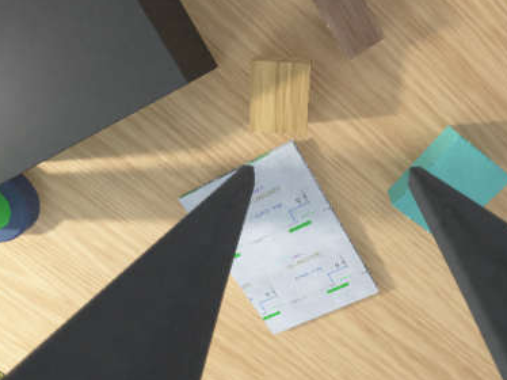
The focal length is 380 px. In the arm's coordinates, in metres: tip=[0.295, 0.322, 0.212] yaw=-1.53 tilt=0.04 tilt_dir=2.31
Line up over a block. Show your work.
Block: at (279, 94)
Spot straight below the gripper: (325, 83)
Error right in the image ≈ -0.041 m
Error up in the image ≈ -0.003 m
Image right, in the arm's axes = (cos(yaw), sin(yaw)) = (cos(-1.53), sin(-1.53)) = (0.041, -0.999)
Image up, in the arm's axes = (-sin(yaw), cos(yaw)) = (0.999, 0.041)
Move = error right * image right + error up * image up = -0.041 * (0.041, -0.999) + (-0.003) * (0.999, 0.041) = (-0.005, 0.041) m
Target = tip + move = (0.295, 0.322) + (-0.005, 0.041) = (0.290, 0.363) m
Length of the move = sqrt((-0.005)^2 + 0.041^2) = 0.041 m
Lined up already (within 0.02 m)? 0.041 >= 0.02, so no
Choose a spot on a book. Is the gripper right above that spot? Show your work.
Book: at (292, 243)
Spot straight below the gripper: (325, 83)
Error right in the image ≈ -0.032 m
Error up in the image ≈ -0.175 m
Image right, in the arm's axes = (cos(yaw), sin(yaw)) = (cos(-1.53), sin(-1.53)) = (0.041, -0.999)
Image up, in the arm's axes = (-sin(yaw), cos(yaw)) = (0.999, 0.041)
Move = error right * image right + error up * image up = -0.032 * (0.041, -0.999) + (-0.175) * (0.999, 0.041) = (-0.176, 0.025) m
Target = tip + move = (0.295, 0.322) + (-0.176, 0.025) = (0.119, 0.347) m
Length of the move = sqrt((-0.176)^2 + 0.025^2) = 0.178 m
Lined up (within 0.02 m)? 0.178 >= 0.02, so no
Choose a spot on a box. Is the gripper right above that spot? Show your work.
Box: at (454, 170)
Spot straight below the gripper: (325, 83)
Error right in the image ≈ 0.123 m
Error up in the image ≈ -0.074 m
Image right, in the arm's axes = (cos(yaw), sin(yaw)) = (cos(-1.53), sin(-1.53)) = (0.041, -0.999)
Image up, in the arm's axes = (-sin(yaw), cos(yaw)) = (0.999, 0.041)
Move = error right * image right + error up * image up = 0.123 * (0.041, -0.999) + (-0.074) * (0.999, 0.041) = (-0.069, -0.126) m
Target = tip + move = (0.295, 0.322) + (-0.069, -0.126) = (0.226, 0.196) m
Length of the move = sqrt((-0.069)^2 + (-0.126)^2) = 0.144 m
Lined up (within 0.02 m)? 0.144 >= 0.02, so no
